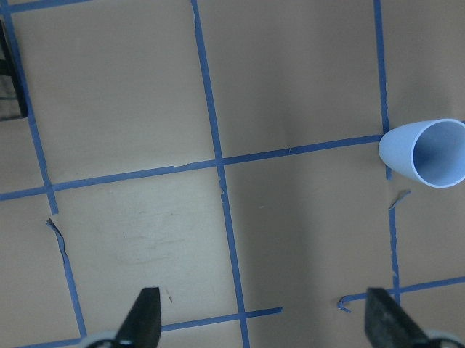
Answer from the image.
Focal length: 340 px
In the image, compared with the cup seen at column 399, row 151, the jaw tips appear lower.
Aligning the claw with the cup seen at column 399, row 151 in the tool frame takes 18.5 cm to the right and 5.7 cm up.
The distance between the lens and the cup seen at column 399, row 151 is 40.7 cm.
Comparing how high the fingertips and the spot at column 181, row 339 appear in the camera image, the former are higher.
